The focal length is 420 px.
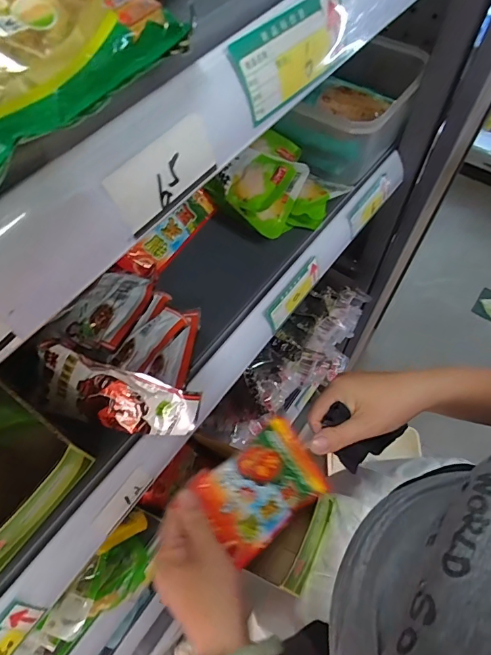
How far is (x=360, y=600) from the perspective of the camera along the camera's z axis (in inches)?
13.72

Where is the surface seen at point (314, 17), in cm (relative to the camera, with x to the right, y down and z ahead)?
(3.6, -16.2, 22.0)

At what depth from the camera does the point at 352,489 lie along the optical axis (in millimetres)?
494

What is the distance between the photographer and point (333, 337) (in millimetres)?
708

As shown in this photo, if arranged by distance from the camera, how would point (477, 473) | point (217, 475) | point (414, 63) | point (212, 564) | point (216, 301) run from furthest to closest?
point (414, 63) → point (216, 301) → point (217, 475) → point (212, 564) → point (477, 473)

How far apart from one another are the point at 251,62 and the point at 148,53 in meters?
0.055

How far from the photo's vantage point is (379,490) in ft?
1.532

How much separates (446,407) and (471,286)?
186.8 centimetres

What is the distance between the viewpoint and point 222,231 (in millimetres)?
479

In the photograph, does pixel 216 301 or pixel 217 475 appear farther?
pixel 216 301

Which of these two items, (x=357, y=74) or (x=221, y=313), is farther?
(x=357, y=74)

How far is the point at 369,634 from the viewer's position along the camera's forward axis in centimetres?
32.7

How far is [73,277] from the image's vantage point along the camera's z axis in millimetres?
169

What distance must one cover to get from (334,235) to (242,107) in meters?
0.300

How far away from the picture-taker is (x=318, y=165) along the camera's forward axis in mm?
495

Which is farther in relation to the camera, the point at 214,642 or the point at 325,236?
the point at 325,236

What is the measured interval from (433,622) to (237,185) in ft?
1.321

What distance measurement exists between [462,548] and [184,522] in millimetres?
221

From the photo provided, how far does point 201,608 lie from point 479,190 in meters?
2.402

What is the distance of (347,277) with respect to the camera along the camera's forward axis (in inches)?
33.90

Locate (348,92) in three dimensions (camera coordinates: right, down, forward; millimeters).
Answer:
(133, -304, 545)

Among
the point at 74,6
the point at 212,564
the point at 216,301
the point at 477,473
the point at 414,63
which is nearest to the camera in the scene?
the point at 74,6

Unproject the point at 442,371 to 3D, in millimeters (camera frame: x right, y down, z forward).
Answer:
(198, 44, 424)
